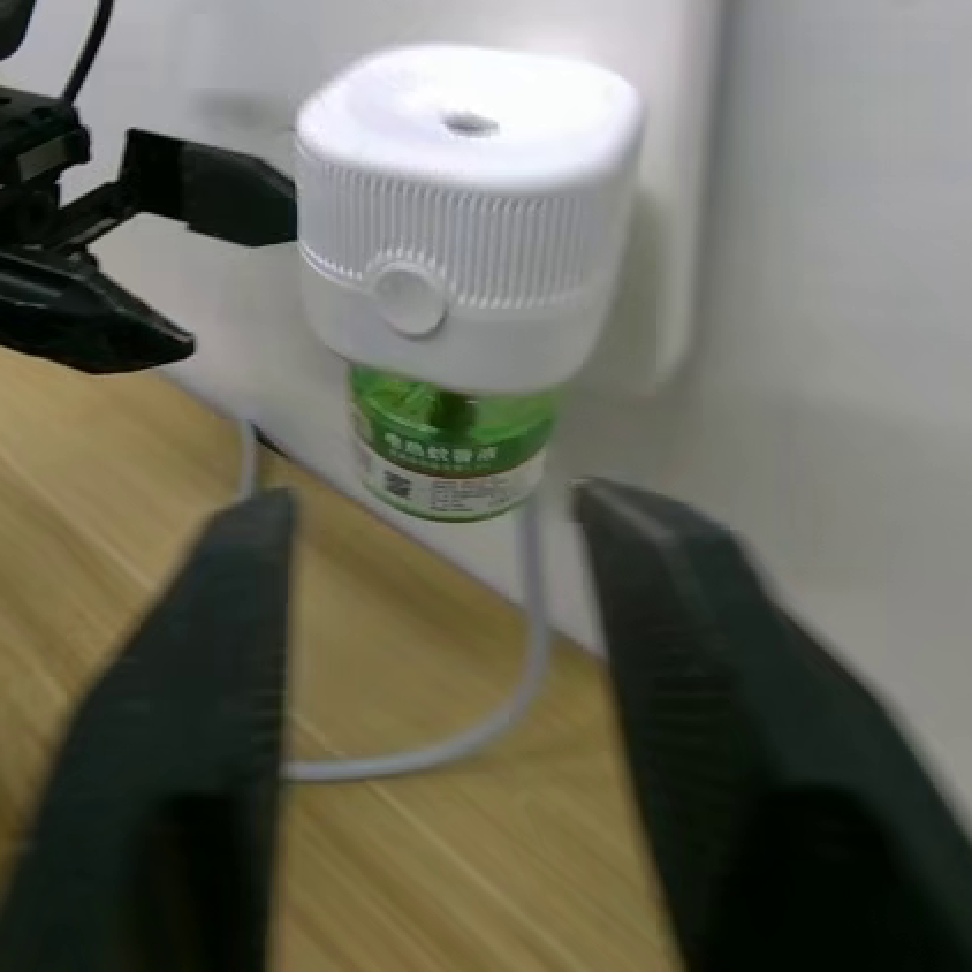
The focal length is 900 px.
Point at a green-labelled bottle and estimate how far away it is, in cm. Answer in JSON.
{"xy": [452, 441], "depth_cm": 20.1}
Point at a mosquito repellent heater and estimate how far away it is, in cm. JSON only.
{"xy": [471, 176], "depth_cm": 15.6}
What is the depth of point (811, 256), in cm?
21.1
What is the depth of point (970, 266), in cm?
18.9
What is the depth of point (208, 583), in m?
0.08
